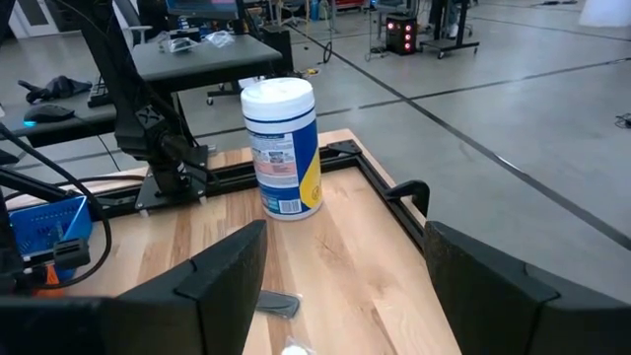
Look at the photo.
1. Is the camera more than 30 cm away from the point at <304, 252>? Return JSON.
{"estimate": true}
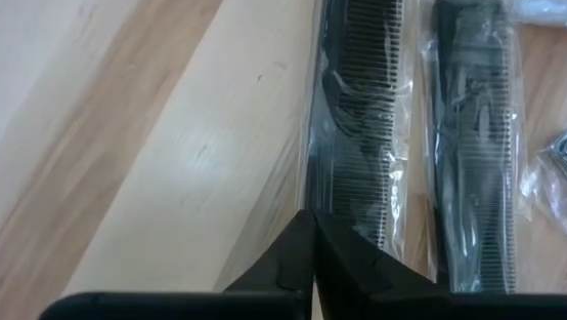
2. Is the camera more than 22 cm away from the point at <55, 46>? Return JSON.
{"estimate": false}
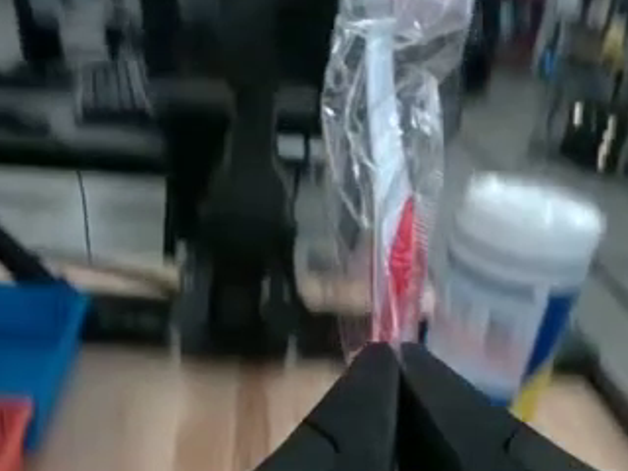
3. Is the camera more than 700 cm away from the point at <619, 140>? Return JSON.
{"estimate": false}
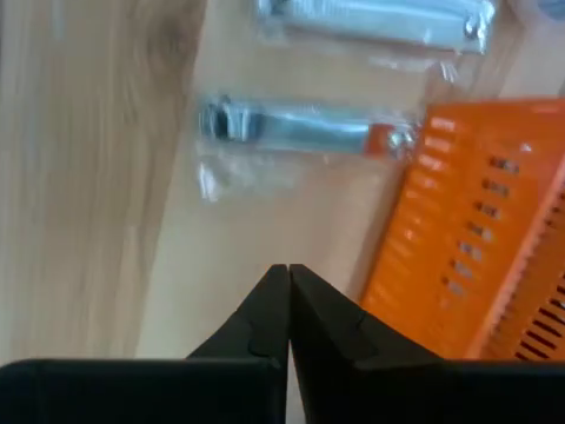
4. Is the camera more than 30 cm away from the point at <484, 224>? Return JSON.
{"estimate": false}
